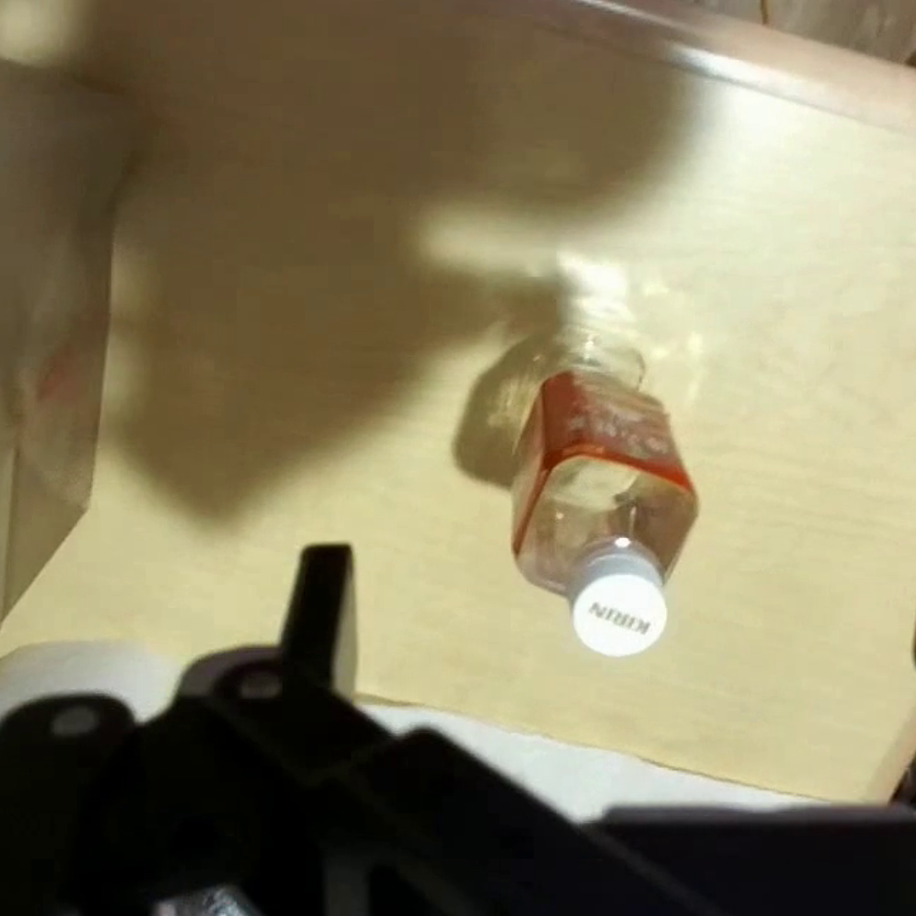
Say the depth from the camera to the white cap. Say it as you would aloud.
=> Thirty-three centimetres
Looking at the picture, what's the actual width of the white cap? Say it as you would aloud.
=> Three centimetres
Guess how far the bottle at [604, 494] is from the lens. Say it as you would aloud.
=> Thirty-seven centimetres
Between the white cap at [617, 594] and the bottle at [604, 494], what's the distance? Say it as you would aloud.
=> Five centimetres
